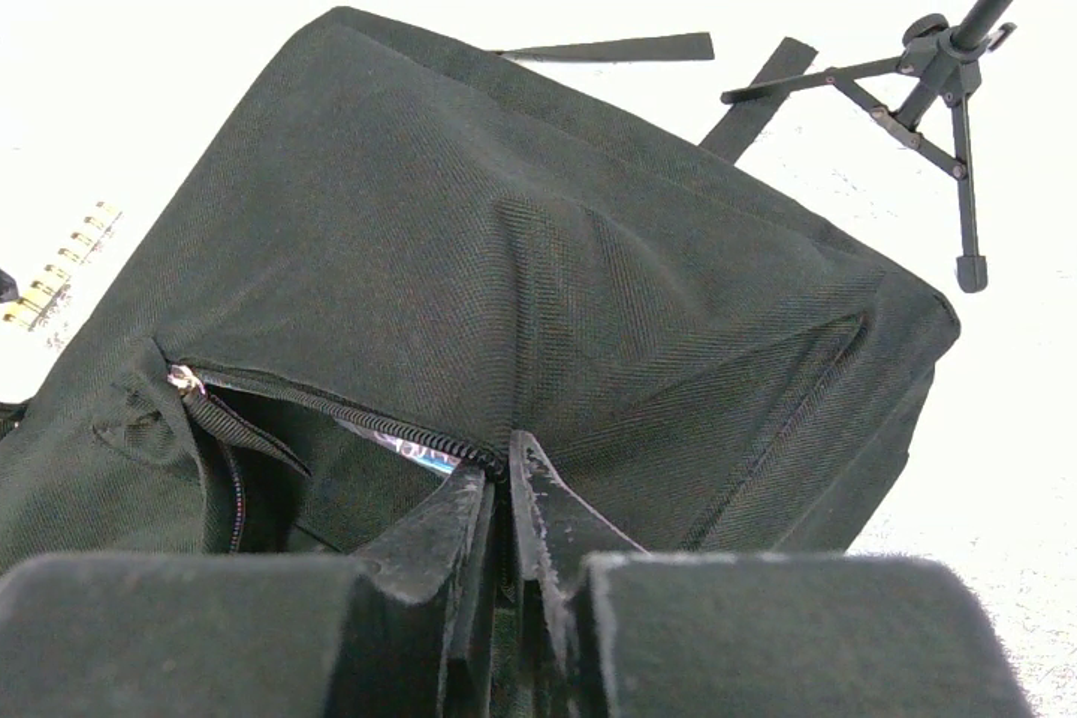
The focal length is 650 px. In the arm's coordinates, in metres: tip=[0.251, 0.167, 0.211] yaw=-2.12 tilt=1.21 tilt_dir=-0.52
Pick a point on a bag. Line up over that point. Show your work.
Bag: pixel (450, 262)
Where the gripper would land: (538, 529)
Error right in the image ~ -0.016 m
Error up in the image ~ 0.053 m
Image right, in the arm's axes = (cos(yaw), sin(yaw)) = (cos(-2.12), sin(-2.12)) = (-0.522, -0.853)
Image up, in the arm's axes = (-sin(yaw), cos(yaw)) = (0.853, -0.522)
Move = error right * image right + error up * image up = -0.016 * (-0.522, -0.853) + 0.053 * (0.853, -0.522) = (0.054, -0.014) m
New position = tip + move = (0.251, 0.167) + (0.054, -0.014) = (0.305, 0.153) m
Length of the move = sqrt(0.054**2 + (-0.014)**2) = 0.056 m
Lined up before moving (within 0.02 m)? 0.056 >= 0.02, so no
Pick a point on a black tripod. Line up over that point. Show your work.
Black tripod: pixel (943, 53)
Where the gripper would land: (538, 529)
Error right in the image ~ 0.217 m
Error up in the image ~ 0.230 m
Image right, in the arm's axes = (cos(yaw), sin(yaw)) = (cos(-2.12), sin(-2.12)) = (-0.522, -0.853)
Image up, in the arm's axes = (-sin(yaw), cos(yaw)) = (0.853, -0.522)
Move = error right * image right + error up * image up = 0.217 * (-0.522, -0.853) + 0.230 * (0.853, -0.522) = (0.083, -0.305) m
New position = tip + move = (0.251, 0.167) + (0.083, -0.305) = (0.334, -0.138) m
Length of the move = sqrt(0.083**2 + (-0.305)**2) = 0.316 m
Lined up before moving (within 0.02 m)? 0.316 >= 0.02, so no
